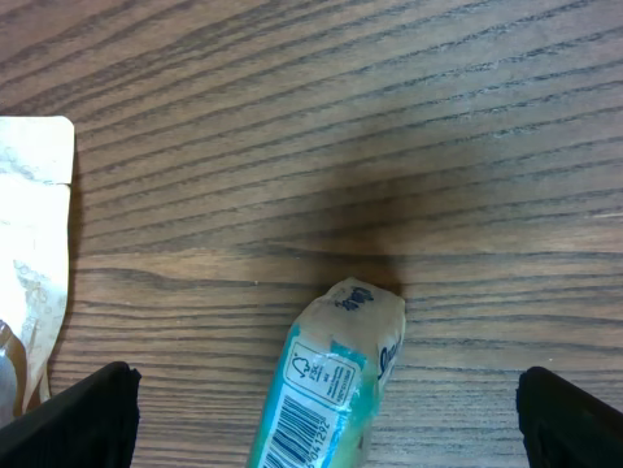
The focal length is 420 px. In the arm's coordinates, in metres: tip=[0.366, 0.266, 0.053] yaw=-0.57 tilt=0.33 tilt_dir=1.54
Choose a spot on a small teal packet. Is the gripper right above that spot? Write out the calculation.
Small teal packet: pixel (331, 377)
Where the gripper would land: (341, 376)
Offset right in the image ≈ -0.002 m
Offset up in the image ≈ 0.000 m
Image right, in the arm's axes = (cos(yaw), sin(yaw)) = (cos(-0.57), sin(-0.57)) = (0.842, -0.540)
Image up, in the arm's axes = (-sin(yaw), cos(yaw)) = (0.540, 0.842)
Move = offset right × image right + offset up × image up = -0.002 × (0.842, -0.540) + 0.000 × (0.540, 0.842) = (-0.002, 0.001) m
Target = tip + move = (0.366, 0.266) + (-0.002, 0.001) = (0.364, 0.267) m
Length of the move = √((-0.002)² + 0.001²) = 0.002 m
Lined up (within 0.02 m)? 0.002 < 0.02, so yes
